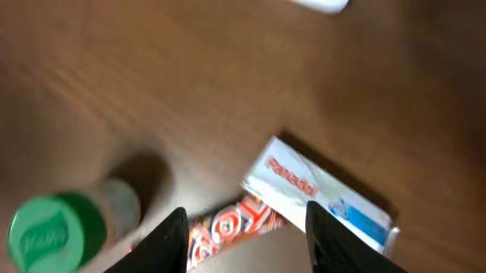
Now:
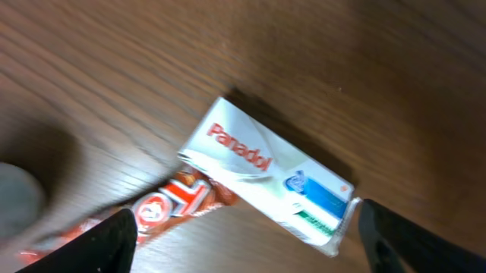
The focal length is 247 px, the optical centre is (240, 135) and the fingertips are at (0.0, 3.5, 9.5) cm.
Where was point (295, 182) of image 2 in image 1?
[339, 208]
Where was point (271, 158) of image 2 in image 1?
[318, 188]
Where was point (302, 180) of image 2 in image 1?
[345, 208]
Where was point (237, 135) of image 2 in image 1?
[289, 168]
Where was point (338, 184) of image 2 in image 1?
[378, 214]
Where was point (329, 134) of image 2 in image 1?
[374, 169]
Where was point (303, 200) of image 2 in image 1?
[347, 224]
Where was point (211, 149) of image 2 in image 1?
[269, 177]
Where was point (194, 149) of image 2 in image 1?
[255, 177]
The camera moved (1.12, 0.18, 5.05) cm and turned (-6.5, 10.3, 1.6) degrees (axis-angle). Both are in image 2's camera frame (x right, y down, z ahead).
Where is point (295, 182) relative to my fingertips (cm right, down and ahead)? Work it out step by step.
In image 1: (339, 208)
Lens distortion: small
With the camera's turn undone = (339, 208) rotated by (6.5, -10.3, -1.6) degrees = (290, 173)
Shift in y = 173 - 182 = -9 px, too small to triangulate
Depth ≈ 17.4 cm
Right of the camera = (x - centre x) · depth / focal length = (295 - 240) · 17.4 / 247 = 3.9 cm
Down from the camera = (y - centre y) · depth / focal length = (182 - 135) · 17.4 / 247 = 3.3 cm
Offset = (right, down, depth) - fingertips = (3.9, 3.3, 17.4) - (0.0, 3.5, 9.5) = (3.9, -0.2, 7.9) cm
Between the fingers? no
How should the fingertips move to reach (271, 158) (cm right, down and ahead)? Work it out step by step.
In image 1: (318, 188)
Lens distortion: small
With the camera's turn undone = (318, 188) rotated by (6.5, -10.3, -1.6) degrees = (271, 156)
Shift in y = 156 - 158 = -2 px, too small to triangulate
Depth ≈ 17.6 cm
Right of the camera = (x - centre x) · depth / focal length = (271 - 240) · 17.6 / 247 = 2.2 cm
Down from the camera = (y - centre y) · depth / focal length = (158 - 135) · 17.6 / 247 = 1.6 cm
Offset = (right, down, depth) - fingertips = (2.2, 1.6, 17.6) - (0.0, 3.5, 9.5) = (2.2, -1.9, 8.1) cm
Between the fingers? no
